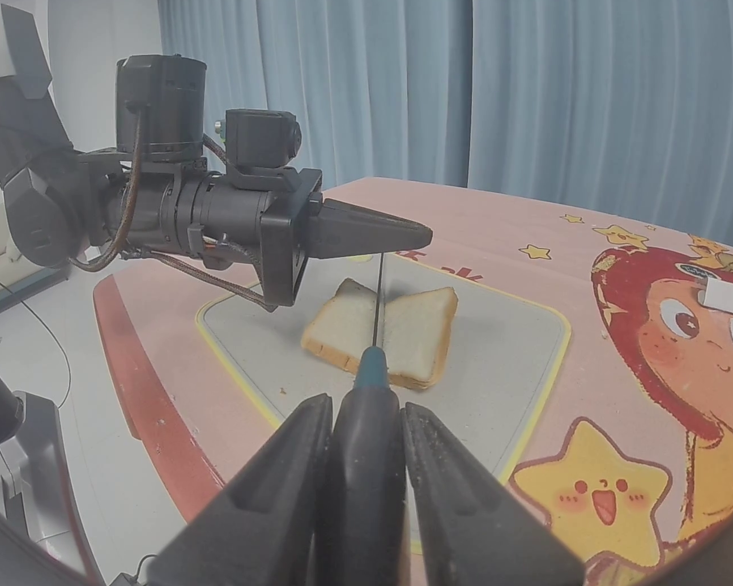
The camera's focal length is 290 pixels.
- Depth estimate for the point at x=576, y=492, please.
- 4.3 in, roughly.
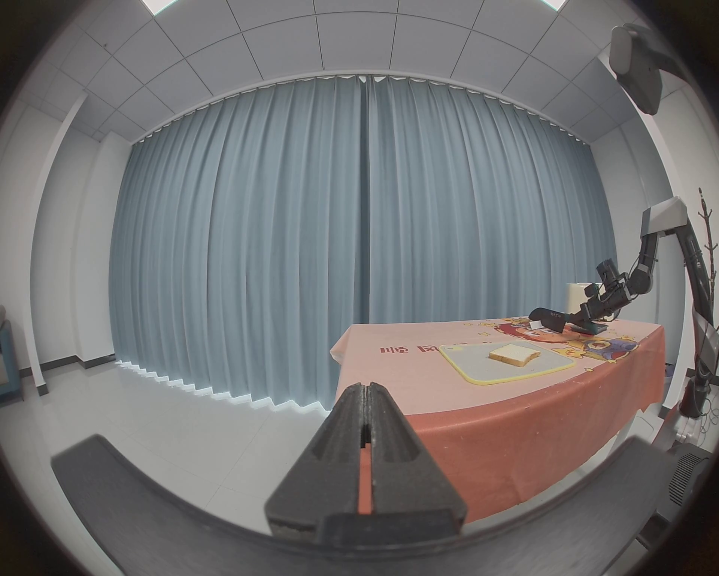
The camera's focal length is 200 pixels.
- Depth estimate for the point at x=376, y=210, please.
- 48.4 in, roughly.
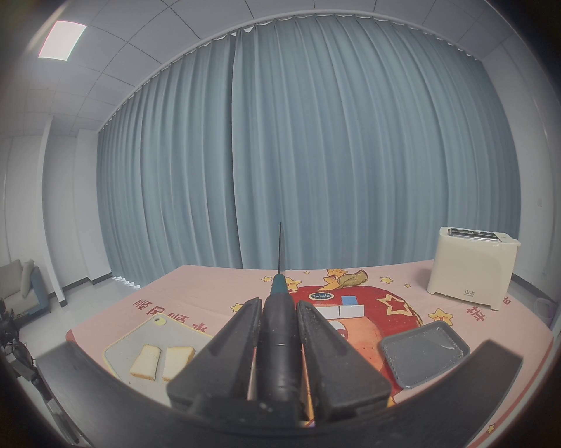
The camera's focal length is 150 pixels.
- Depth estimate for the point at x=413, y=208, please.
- 33.2 in, roughly.
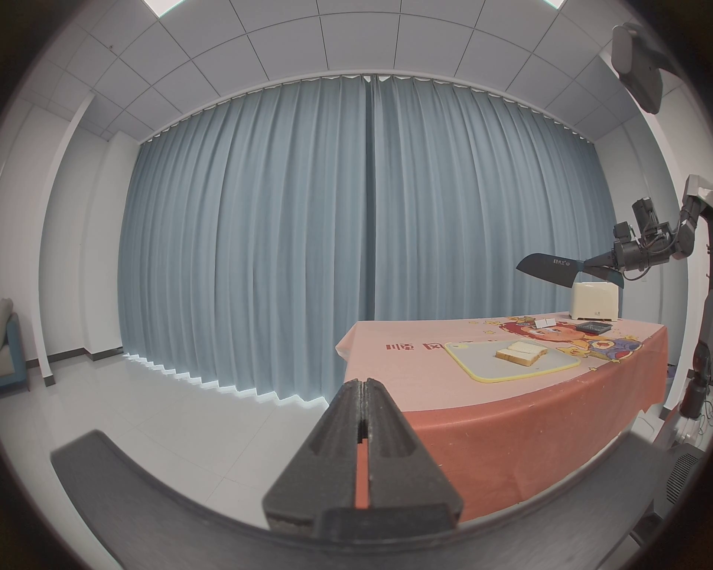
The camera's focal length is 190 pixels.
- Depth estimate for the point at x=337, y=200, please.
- 49.1 in, roughly.
